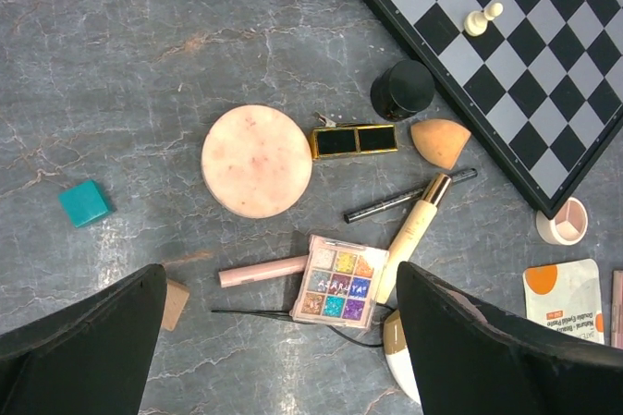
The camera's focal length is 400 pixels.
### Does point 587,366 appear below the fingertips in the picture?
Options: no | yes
yes

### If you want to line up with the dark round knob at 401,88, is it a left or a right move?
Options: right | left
right

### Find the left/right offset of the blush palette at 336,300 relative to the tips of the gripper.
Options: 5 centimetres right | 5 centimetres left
5 centimetres right

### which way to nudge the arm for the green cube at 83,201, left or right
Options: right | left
left

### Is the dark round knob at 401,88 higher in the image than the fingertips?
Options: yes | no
yes

